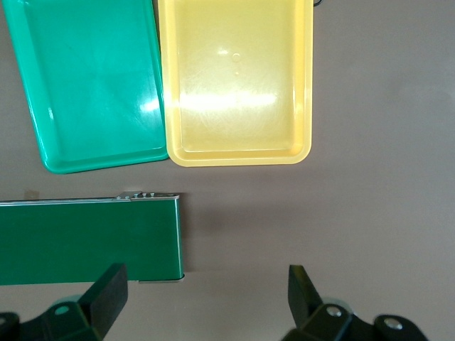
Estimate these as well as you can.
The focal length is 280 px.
Is the yellow tray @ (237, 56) less than 1000 millimeters from the gripper's fingertips? Yes.
